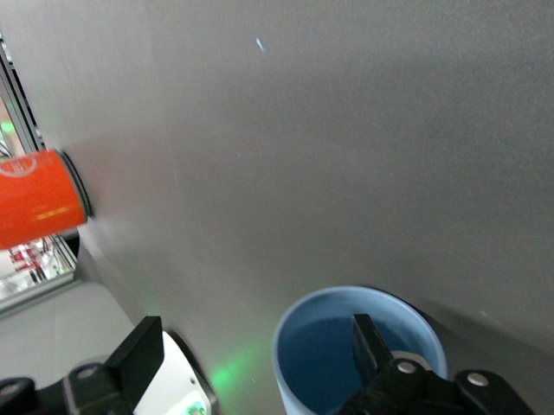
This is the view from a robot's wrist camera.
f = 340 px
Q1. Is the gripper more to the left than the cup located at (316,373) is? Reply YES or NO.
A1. YES

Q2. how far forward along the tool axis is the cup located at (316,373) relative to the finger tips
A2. around 0.017 m

